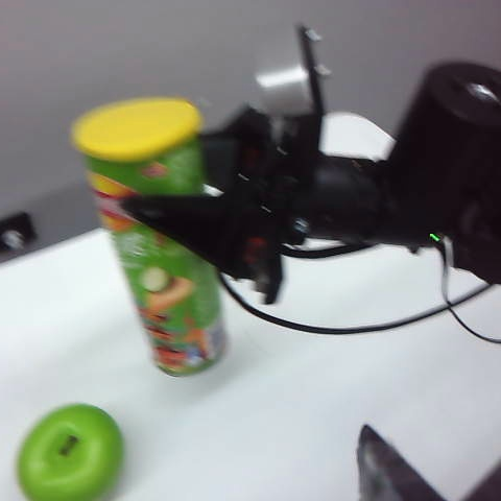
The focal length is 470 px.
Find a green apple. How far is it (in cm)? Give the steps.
Location: (70, 456)
Edge pixels: (20, 452), (122, 452)
Span in pixels = 122 − 20 = 102 px
Real span ≈ 7.4 cm
Distance from the camera = focal length × real span / span in pixels = 470 × 7.4 / 102 = 34.1 cm
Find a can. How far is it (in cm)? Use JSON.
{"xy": [138, 143], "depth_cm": 25.4}
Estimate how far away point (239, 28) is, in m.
0.87
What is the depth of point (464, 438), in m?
0.44
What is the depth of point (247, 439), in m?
0.42
